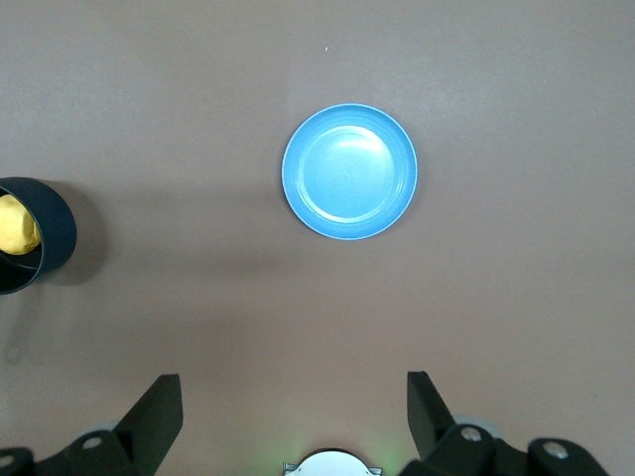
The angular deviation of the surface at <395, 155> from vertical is 71 degrees.
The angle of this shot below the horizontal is 77 degrees.
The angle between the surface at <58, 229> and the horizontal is 86 degrees.
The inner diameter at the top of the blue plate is 7.1 inches.
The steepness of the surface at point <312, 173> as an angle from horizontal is 2 degrees.
